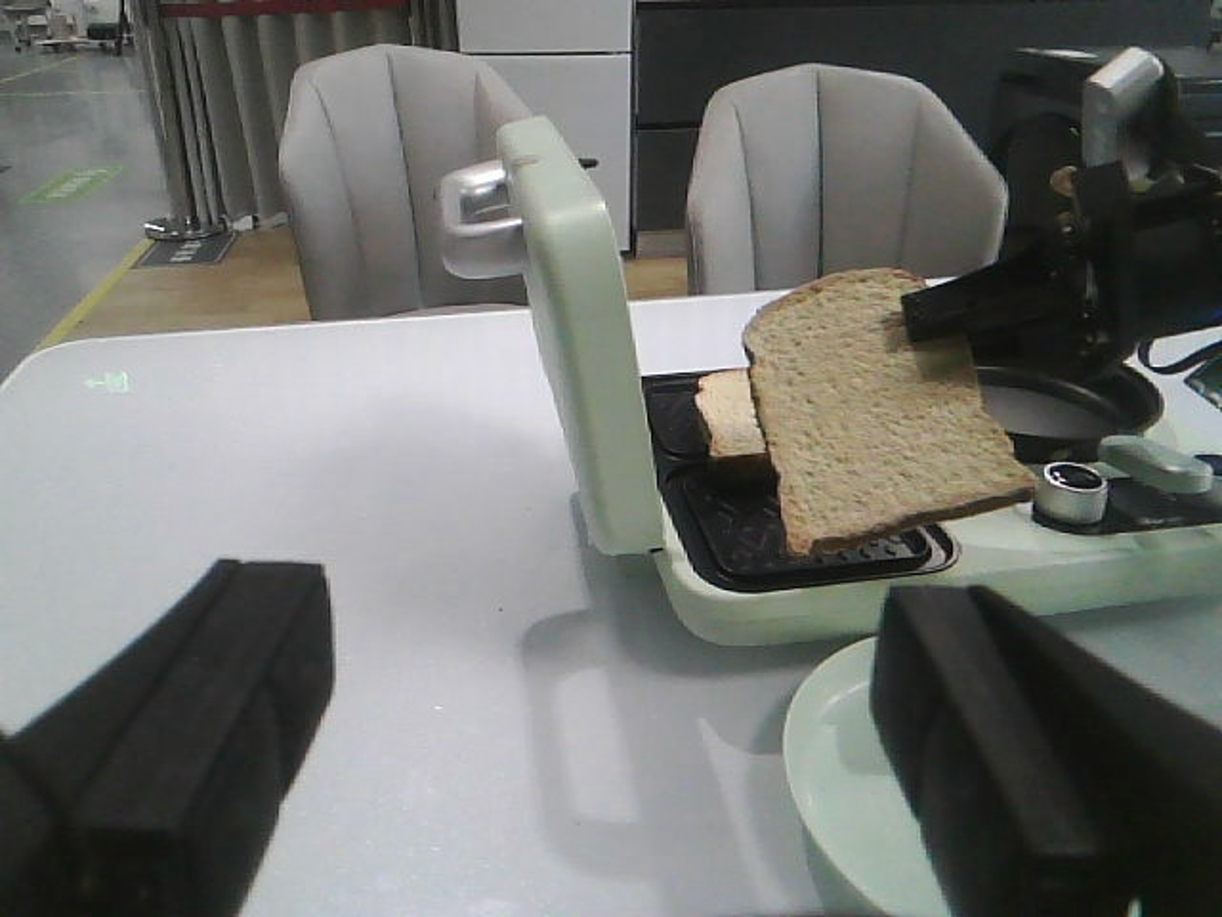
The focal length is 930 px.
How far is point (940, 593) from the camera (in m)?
0.10
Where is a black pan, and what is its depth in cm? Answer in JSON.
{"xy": [1054, 419], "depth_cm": 60.2}
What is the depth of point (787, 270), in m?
1.47
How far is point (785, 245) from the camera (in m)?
1.46
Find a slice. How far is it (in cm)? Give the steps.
Location: (881, 434)
Edge pixels: (765, 432), (975, 374)
Size in pixels = √((975 - 765)² + (432 - 374)²) = 218 px
Actual size ≈ 9.5 cm
Depth = focal length · actual size / size in pixels = 930 · 9.5 / 218 = 40.5 cm
